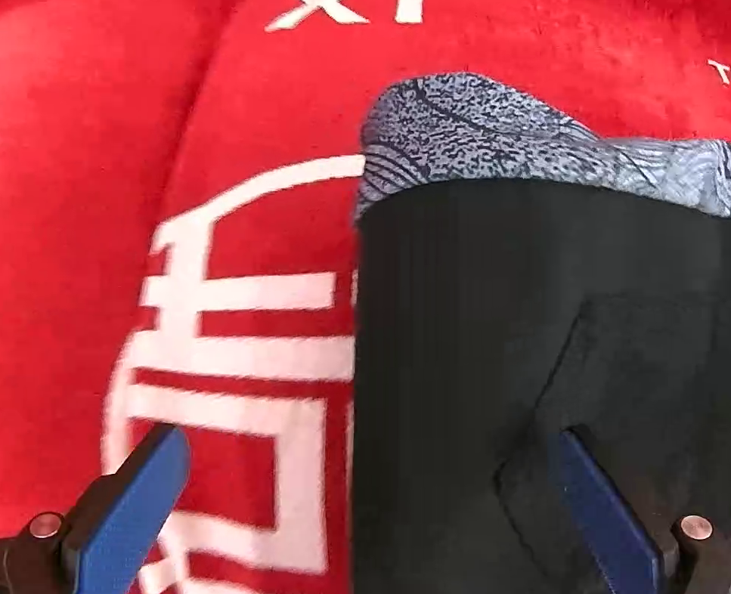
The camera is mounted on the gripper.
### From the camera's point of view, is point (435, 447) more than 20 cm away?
Nope

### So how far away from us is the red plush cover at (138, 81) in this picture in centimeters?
24.3 cm

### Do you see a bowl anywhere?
Nope

